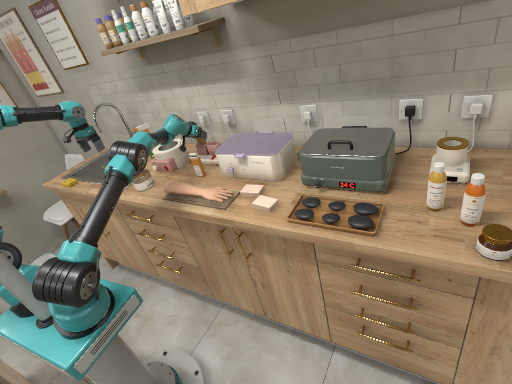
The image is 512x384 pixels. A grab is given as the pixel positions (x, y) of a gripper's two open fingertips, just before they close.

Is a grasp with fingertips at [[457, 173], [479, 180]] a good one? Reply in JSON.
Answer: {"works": false, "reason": "misses"}

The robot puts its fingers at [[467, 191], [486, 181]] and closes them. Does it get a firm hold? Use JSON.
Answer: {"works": true}

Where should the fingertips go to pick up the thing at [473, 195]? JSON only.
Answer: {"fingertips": [[466, 183], [486, 188]]}

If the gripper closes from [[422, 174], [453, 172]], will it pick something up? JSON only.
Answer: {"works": true}

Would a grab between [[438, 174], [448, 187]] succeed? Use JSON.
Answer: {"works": false, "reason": "finger_hits_object"}

